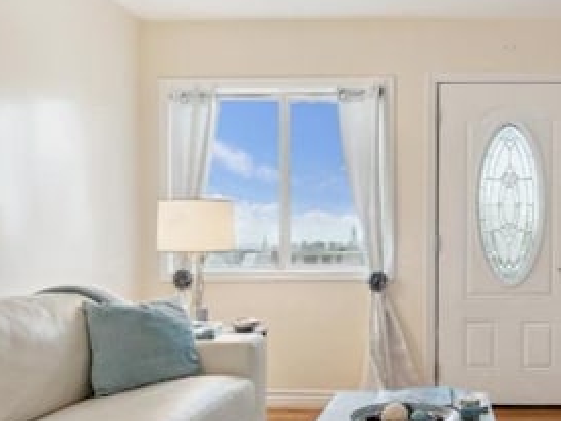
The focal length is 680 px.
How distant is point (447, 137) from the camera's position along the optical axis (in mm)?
4272

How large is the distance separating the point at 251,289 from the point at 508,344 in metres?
1.71

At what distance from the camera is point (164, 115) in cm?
467

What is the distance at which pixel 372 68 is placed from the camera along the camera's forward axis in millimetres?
4396

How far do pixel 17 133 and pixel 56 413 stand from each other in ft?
4.79

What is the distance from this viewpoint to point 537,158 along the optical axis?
13.6ft

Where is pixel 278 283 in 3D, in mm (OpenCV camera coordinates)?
(0, 475, 4470)

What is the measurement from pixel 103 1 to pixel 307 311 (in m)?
2.16

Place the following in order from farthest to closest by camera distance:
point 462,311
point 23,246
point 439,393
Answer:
point 462,311 > point 23,246 > point 439,393

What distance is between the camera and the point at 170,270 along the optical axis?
460 cm

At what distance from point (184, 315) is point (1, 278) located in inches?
32.9

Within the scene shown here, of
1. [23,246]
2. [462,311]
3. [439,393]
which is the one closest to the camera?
[439,393]

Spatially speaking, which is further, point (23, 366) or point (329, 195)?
point (329, 195)

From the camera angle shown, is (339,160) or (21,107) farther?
(339,160)

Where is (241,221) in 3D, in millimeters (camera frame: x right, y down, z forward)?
(-232, 82, 4597)

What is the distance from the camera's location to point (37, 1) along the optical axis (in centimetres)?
365

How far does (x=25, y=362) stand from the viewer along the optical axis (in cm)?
251

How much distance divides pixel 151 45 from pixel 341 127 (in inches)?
52.7

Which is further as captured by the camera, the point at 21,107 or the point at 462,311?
the point at 462,311

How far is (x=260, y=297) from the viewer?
4.49 meters

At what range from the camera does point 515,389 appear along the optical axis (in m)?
4.05

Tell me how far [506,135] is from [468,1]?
0.85 metres

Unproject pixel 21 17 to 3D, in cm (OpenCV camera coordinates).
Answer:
(-114, -87, 351)
